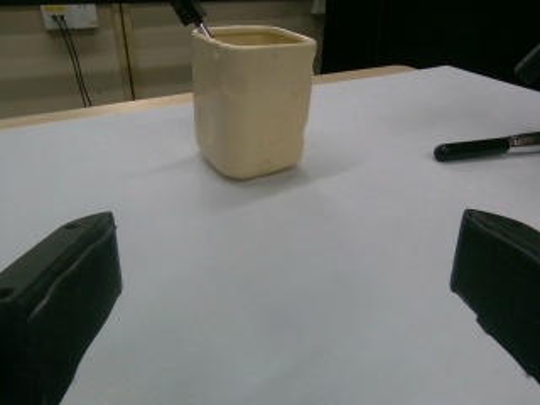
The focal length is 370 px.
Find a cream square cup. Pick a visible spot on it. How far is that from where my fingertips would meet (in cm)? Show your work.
Where the fingertips would meet: at (281, 226), depth ≈ 11.4 cm
Cream square cup: at (253, 63), depth ≈ 25.3 cm
Forward = object depth − fingertip depth = 25.3 − 11.4 = 13.9 cm
Right of the fingertips ≈ -0.7 cm
Down from the fingertips ≈ -10.4 cm
Total distance = √(forward² + right² + down²) = √(13.9² + (-0.7)² + (-10.4)²) = 17.4 cm
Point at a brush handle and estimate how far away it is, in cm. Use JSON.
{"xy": [485, 147], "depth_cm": 36.1}
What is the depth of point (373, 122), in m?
0.436
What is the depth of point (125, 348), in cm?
18.0
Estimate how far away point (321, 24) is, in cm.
179.4
